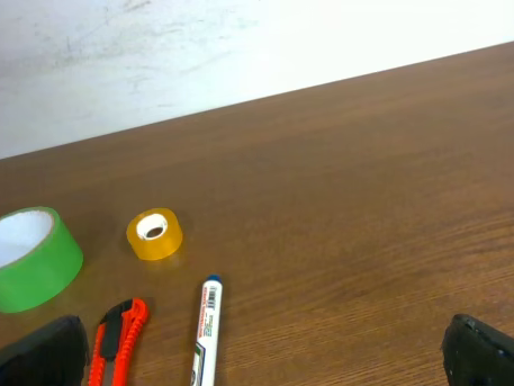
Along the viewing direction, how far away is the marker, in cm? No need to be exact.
~28 cm.

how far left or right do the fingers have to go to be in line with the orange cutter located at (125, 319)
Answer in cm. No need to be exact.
Left 11 cm.

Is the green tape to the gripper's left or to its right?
Left.

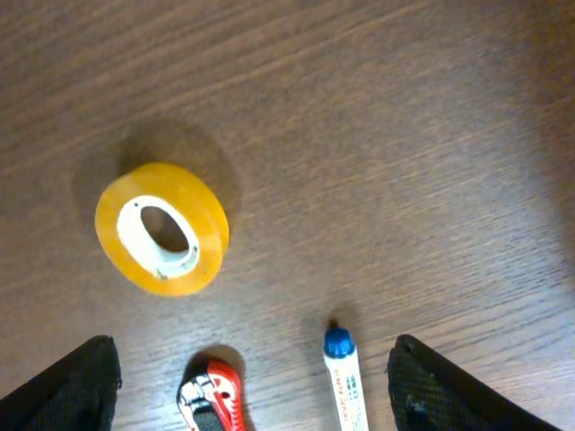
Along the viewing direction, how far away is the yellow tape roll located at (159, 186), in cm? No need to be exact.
~16 cm.

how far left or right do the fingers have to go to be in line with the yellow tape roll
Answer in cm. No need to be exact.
Left 4 cm.

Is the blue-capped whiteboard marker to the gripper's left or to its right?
Right.

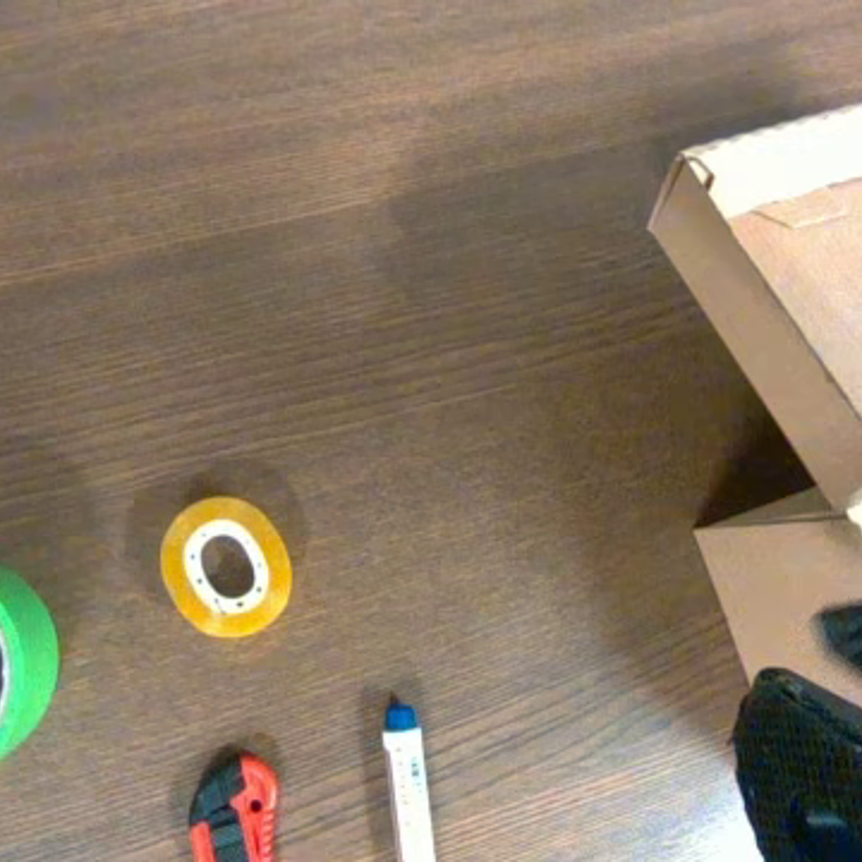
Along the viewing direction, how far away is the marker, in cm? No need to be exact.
~32 cm.

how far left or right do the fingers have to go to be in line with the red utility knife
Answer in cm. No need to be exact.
Left 5 cm.

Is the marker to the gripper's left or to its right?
Right.

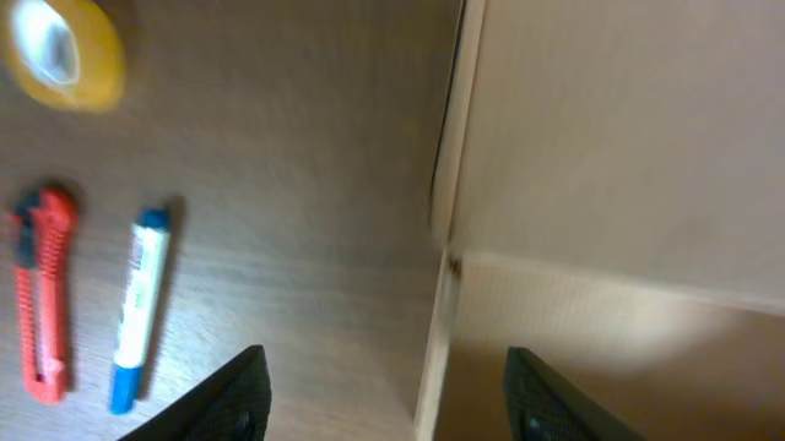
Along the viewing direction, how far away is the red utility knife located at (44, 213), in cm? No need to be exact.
~23 cm.

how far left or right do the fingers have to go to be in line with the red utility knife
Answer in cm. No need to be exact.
Left 20 cm.

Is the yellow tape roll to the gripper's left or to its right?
Left.

